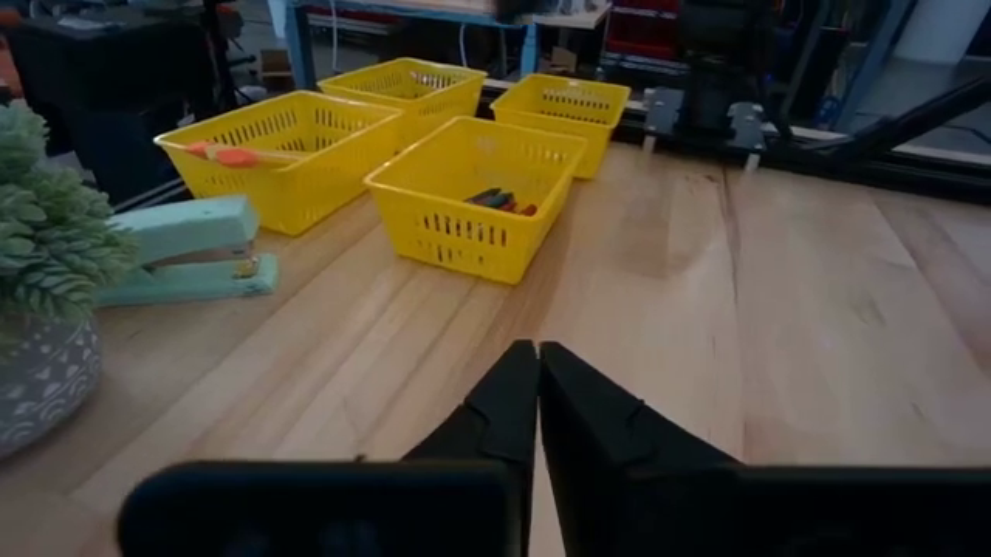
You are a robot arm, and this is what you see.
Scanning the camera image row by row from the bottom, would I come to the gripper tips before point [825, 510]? No.
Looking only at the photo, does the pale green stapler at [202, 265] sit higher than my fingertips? Yes.
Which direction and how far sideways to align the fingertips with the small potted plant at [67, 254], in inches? Left by 6.5 inches.
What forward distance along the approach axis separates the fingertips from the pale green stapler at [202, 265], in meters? 0.173 meters.
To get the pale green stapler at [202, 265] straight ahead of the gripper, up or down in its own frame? Down.
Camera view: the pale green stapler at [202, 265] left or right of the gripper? Left.
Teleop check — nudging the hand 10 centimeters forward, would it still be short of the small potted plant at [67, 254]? No.
